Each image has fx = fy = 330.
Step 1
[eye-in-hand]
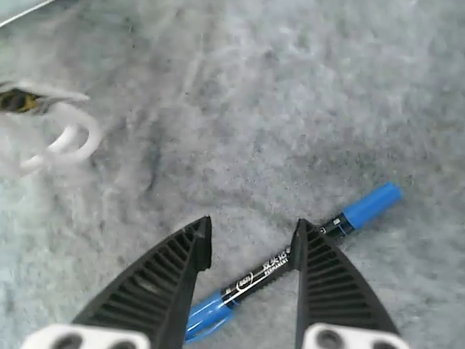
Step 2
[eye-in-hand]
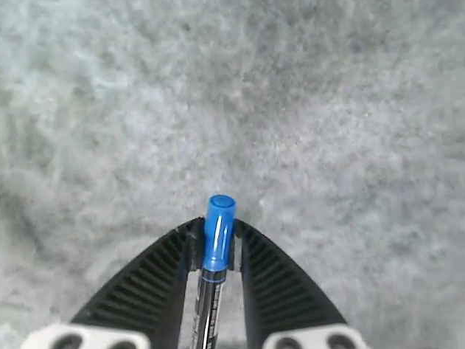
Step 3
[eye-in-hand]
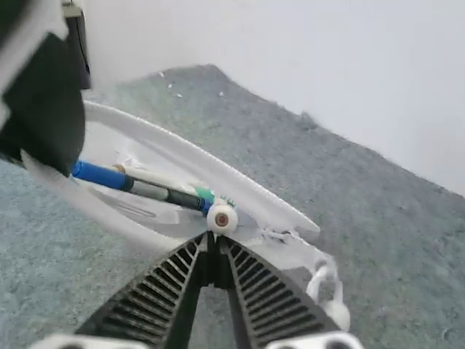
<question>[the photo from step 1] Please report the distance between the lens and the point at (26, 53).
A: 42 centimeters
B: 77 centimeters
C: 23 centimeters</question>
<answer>C</answer>
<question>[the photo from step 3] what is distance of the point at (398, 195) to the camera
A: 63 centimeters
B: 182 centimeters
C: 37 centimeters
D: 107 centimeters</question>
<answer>C</answer>
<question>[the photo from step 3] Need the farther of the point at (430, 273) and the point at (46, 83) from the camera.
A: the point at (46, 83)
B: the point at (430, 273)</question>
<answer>B</answer>
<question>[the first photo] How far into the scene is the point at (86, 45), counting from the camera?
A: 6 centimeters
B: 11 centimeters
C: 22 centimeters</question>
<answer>C</answer>
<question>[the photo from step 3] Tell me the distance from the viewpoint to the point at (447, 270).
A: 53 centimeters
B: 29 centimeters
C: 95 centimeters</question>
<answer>B</answer>
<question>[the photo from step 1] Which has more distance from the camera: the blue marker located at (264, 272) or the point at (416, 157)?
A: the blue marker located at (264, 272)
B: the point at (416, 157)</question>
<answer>A</answer>
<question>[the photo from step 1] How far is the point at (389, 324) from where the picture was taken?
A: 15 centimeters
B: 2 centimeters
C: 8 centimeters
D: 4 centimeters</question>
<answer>C</answer>
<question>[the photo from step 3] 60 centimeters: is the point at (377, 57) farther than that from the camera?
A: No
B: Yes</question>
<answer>A</answer>
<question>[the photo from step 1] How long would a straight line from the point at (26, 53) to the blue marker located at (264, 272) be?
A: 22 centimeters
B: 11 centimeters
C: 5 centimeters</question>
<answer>A</answer>
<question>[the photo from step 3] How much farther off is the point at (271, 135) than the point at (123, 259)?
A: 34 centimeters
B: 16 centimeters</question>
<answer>B</answer>
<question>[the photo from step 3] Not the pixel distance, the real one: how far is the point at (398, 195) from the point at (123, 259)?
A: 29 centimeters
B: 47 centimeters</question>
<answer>A</answer>
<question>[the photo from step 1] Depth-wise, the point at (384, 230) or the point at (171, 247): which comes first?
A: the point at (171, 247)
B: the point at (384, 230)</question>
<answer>A</answer>
